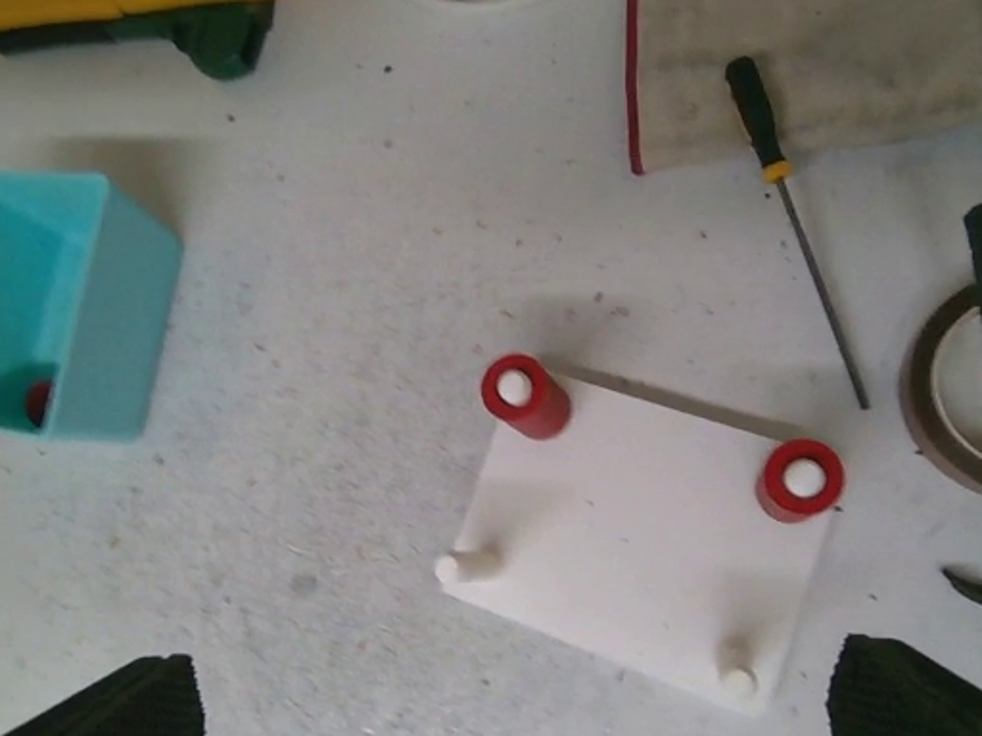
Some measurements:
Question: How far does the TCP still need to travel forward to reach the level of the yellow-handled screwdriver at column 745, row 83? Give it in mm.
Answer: The forward offset of the yellow-handled screwdriver at column 745, row 83 from the gripper's fingertips along the gripper's pointing direction is 317 mm.

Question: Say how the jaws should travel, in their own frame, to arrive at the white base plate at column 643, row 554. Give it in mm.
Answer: Using the gripper's own axes, the move from the fingertips to the white base plate at column 643, row 554 is 64 mm to the right, 137 mm down and 213 mm forward.

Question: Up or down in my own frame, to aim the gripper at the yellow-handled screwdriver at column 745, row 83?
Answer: In the gripper frame, the vertical direction toward the yellow-handled screwdriver at column 745, row 83 is up.

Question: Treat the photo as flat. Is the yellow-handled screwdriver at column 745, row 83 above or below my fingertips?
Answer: In the photo, the yellow-handled screwdriver at column 745, row 83 is above the fingertips.

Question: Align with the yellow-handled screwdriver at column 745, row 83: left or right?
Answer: In this image, the yellow-handled screwdriver at column 745, row 83 sits on the gripper's right.

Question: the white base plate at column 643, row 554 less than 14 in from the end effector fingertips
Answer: yes

